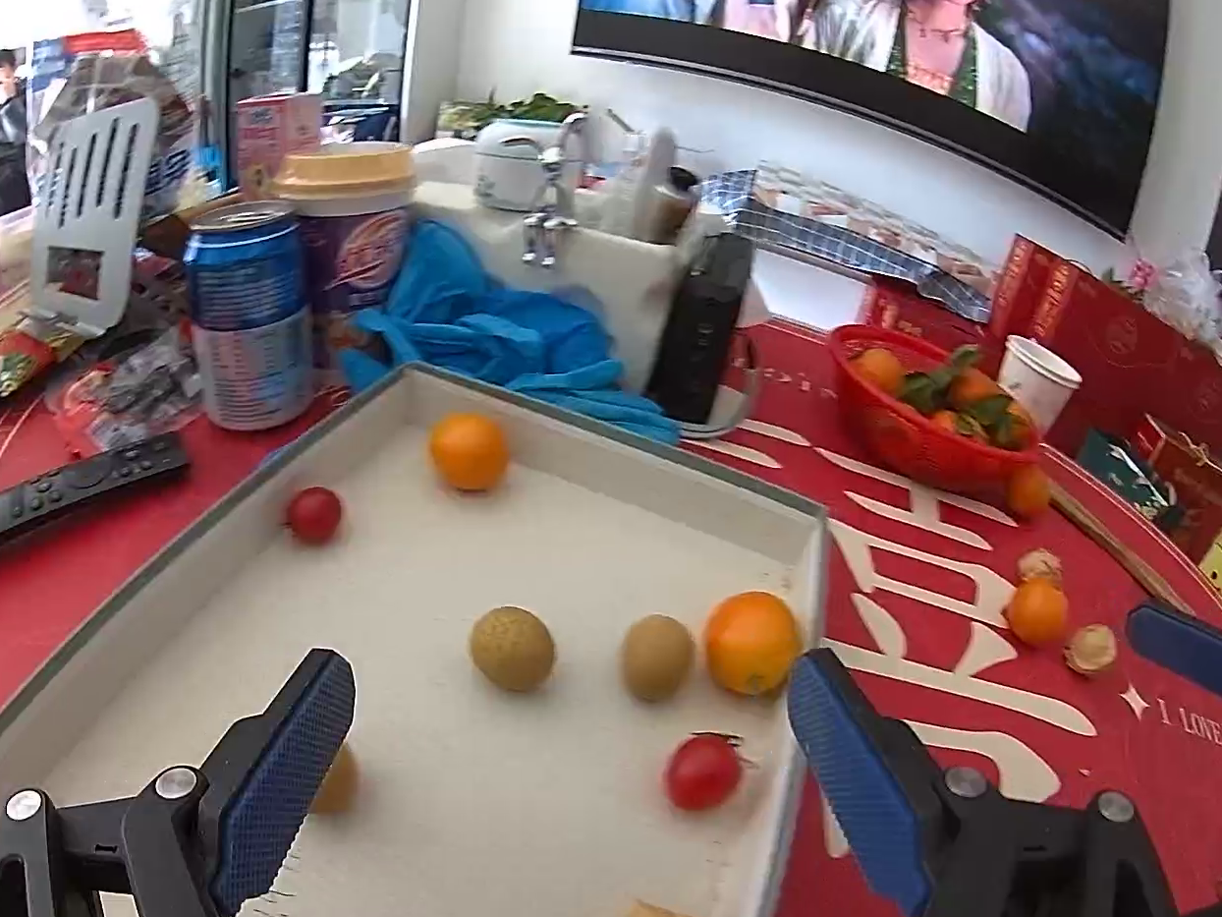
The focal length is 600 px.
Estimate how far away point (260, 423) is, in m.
0.281
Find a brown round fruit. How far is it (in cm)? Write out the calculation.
Position in the image: (657, 650)
Edges: (642, 700), (669, 617)
Size in pixels = √((669 - 642)² + (700 - 617)²) = 87 px
Physical size ≈ 2.9 cm
Distance = focal length × physical size / size in pixels = 600 × 2.9 / 87 = 20.0 cm
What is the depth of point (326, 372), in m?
0.319
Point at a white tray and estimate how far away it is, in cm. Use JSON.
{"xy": [510, 823], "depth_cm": 15.6}
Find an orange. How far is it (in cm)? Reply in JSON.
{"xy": [749, 632], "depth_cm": 18.7}
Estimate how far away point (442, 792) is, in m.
0.160
